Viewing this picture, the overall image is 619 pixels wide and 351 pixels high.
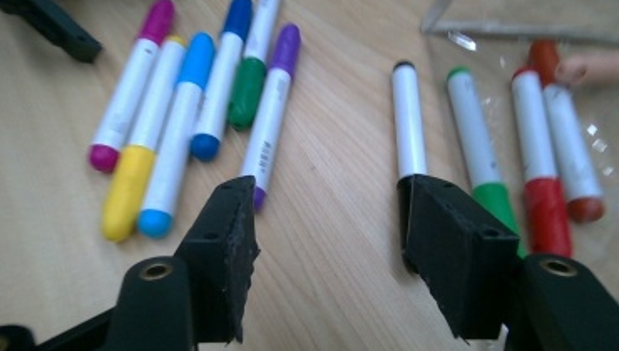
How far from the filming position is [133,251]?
6.54 inches

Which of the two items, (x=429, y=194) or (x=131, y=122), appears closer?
(x=429, y=194)

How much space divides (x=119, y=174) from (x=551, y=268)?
0.17m

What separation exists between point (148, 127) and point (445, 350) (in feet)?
0.57

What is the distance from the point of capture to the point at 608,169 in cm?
21.5

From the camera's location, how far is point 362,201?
0.624 ft

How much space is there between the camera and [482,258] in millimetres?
71

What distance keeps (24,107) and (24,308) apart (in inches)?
4.63

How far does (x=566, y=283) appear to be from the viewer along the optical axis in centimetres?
6.3

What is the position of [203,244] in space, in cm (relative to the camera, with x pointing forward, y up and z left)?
(7.0, -1.3, 2.1)

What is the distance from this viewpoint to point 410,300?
0.17 meters

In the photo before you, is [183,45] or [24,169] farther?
[183,45]

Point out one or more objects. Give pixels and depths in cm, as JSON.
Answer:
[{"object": "black-capped marker", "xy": [409, 116], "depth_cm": 20.5}, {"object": "purple marker", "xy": [275, 102], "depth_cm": 20.2}]

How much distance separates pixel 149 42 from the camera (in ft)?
0.72

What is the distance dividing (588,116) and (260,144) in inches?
8.35

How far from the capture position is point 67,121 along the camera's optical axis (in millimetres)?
201

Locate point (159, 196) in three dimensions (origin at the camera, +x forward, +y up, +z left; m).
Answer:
(0.167, -0.010, 0.069)

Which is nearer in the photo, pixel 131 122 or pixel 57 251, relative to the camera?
pixel 57 251
